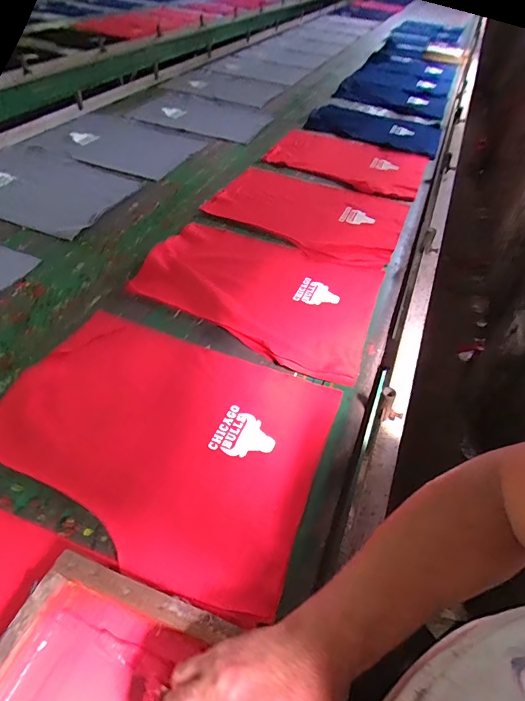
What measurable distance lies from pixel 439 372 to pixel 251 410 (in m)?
1.418

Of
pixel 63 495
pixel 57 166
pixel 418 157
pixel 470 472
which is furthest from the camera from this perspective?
pixel 418 157

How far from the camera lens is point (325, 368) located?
69.6 centimetres

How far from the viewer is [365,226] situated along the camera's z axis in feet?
3.343

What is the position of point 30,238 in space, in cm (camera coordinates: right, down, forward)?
(-50.7, -24.5, 89.8)

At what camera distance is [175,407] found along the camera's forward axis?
620mm

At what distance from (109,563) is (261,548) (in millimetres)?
176

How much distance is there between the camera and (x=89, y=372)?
621 millimetres

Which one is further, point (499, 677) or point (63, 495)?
point (63, 495)

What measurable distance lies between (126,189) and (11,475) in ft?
2.598

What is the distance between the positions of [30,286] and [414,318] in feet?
2.492

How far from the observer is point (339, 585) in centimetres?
36.8

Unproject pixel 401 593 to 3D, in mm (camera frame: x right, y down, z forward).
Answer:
(119, 208, 351)

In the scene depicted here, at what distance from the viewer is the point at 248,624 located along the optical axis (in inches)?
17.42

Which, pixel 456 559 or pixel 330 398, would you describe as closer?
pixel 456 559

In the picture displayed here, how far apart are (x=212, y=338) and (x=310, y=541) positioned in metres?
0.372

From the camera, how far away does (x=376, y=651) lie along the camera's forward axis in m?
0.340

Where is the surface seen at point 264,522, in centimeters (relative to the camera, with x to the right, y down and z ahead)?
(0.2, 21.6, 51.7)

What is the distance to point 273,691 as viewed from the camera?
317mm

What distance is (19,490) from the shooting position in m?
0.527

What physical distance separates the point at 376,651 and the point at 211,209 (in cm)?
95.4

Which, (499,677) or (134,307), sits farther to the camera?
(134,307)

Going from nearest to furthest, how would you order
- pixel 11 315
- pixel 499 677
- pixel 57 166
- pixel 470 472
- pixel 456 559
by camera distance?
pixel 499 677
pixel 456 559
pixel 470 472
pixel 11 315
pixel 57 166
